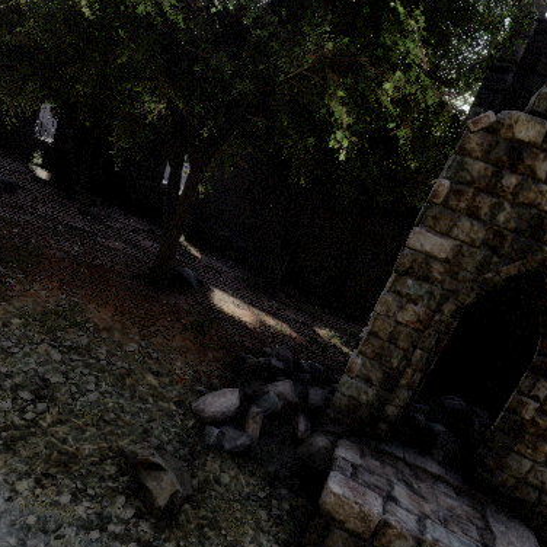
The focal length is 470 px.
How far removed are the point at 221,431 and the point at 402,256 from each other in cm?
445

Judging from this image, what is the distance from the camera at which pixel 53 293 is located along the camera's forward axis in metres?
10.1

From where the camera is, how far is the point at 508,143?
26.6ft

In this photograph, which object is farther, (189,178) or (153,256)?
(153,256)

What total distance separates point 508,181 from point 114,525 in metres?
8.00

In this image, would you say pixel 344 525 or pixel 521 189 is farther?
pixel 521 189

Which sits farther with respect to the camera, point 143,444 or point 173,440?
point 173,440

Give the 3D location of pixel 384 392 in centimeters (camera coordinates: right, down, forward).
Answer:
(203, 225, 869)

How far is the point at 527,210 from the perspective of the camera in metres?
8.06

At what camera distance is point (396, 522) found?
21.2 ft

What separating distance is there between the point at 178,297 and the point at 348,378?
18.8 ft

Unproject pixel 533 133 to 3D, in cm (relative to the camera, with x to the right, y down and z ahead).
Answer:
(394, -208, 797)

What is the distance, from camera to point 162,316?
11106mm

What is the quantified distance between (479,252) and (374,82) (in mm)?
3357

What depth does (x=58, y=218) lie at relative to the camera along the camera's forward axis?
1525cm

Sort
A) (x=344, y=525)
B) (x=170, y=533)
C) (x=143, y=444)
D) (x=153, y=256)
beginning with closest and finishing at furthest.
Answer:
(x=170, y=533) < (x=344, y=525) < (x=143, y=444) < (x=153, y=256)

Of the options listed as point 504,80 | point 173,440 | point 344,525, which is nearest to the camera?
point 344,525

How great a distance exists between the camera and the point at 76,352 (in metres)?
8.72

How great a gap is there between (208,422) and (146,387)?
1418 millimetres

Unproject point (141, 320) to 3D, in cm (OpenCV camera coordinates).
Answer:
(-310, 113, 1053)

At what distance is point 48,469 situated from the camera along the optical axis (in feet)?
20.4

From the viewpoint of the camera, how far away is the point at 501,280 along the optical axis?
820cm

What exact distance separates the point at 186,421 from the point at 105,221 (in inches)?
483
